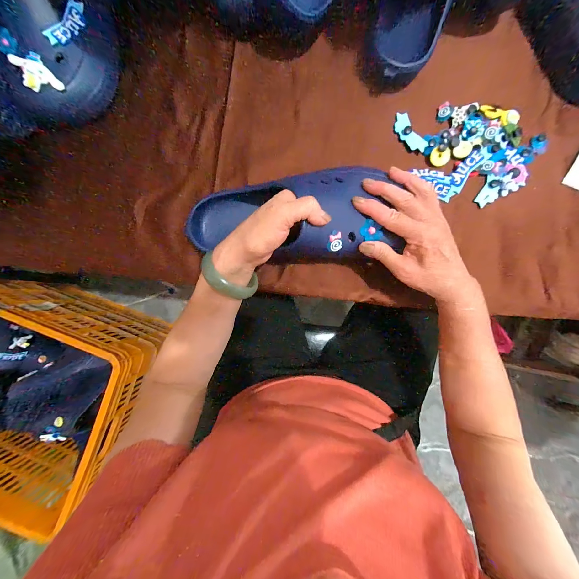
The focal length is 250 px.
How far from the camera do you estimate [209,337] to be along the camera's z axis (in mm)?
308

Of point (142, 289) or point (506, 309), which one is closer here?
point (506, 309)

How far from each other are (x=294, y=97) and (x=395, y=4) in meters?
0.152

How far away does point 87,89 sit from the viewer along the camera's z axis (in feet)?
1.112

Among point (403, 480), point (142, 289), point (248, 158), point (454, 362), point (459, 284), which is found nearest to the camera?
point (403, 480)

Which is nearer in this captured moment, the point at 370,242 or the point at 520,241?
the point at 370,242

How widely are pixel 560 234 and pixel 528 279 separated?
2.92 inches

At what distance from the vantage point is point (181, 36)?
0.357 metres

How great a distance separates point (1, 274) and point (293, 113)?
2.584 ft

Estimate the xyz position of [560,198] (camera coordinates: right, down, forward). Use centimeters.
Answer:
(35.5, -12.0, 32.5)

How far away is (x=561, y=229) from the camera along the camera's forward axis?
325mm

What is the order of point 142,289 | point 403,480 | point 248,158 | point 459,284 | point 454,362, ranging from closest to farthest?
point 403,480 < point 459,284 < point 454,362 < point 248,158 < point 142,289

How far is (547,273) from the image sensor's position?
12.65 inches

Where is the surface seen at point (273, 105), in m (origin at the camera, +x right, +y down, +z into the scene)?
(-0.022, -0.267, 0.359)

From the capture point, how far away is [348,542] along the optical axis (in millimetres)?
189

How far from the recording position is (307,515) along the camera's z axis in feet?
0.646

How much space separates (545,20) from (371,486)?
58.8cm

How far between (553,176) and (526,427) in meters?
1.065

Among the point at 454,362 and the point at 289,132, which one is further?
the point at 289,132

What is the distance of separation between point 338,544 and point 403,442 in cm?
23.3

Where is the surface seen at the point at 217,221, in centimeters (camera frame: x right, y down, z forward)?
(-9.5, -9.0, 32.9)

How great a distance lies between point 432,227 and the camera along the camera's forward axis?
0.249 metres

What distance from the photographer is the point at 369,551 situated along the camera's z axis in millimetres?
187
